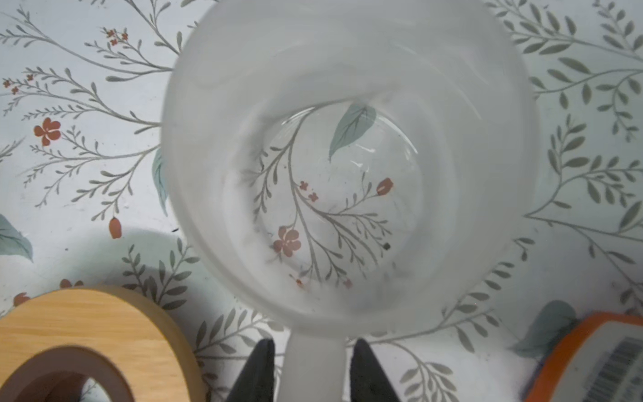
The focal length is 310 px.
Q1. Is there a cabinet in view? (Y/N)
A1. N

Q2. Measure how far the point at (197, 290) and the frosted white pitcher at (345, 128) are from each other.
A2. I get 9.9 centimeters.

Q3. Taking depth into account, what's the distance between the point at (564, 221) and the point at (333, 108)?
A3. 11.4 centimeters or so.

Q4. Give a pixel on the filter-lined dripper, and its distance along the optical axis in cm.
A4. I can't see the filter-lined dripper here.

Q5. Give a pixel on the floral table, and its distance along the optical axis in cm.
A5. (33, 34), 16.2 centimeters

